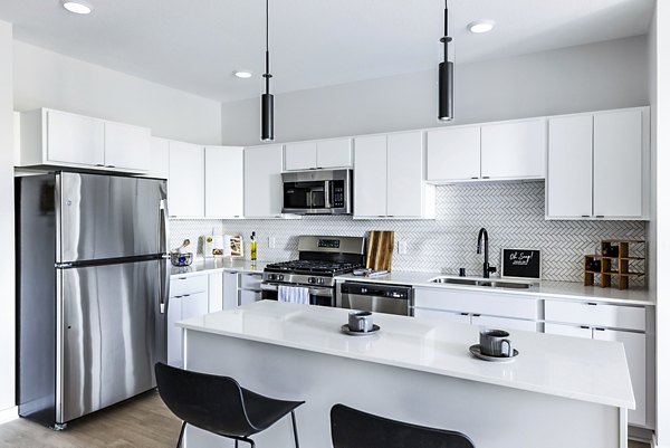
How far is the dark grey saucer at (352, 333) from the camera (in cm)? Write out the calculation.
Endpoints: (340, 330), (379, 330)
Physical size ≈ 18.4 cm
Apparent size = 379 − 340 = 39 px
Focal length ≈ 460 px
Distance from the camera = focal length × physical size ÷ apparent size = 460 × 18.4 ÷ 39 = 217.0 cm
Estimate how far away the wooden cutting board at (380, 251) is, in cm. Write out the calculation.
Endpoints: (380, 230), (380, 271)
Physical size ≈ 40.7 cm
Apparent size = 271 − 230 = 41 px
Distance from the camera = focal length × physical size ÷ apparent size = 460 × 40.7 ÷ 41 = 456.6 cm
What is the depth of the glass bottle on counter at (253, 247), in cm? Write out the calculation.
Endpoints: (253, 231), (253, 260)
Physical size ≈ 34.4 cm
Apparent size = 260 − 231 = 29 px
Distance from the camera = focal length × physical size ÷ apparent size = 460 × 34.4 ÷ 29 = 545.7 cm
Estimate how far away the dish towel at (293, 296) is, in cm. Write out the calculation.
Endpoints: (277, 293), (309, 296)
Physical size ≈ 29.9 cm
Apparent size = √((309 − 277)² + (296 − 293)²) = 32 px
Distance from the camera = focal length × physical size ÷ apparent size = 460 × 29.9 ÷ 32 = 429.8 cm
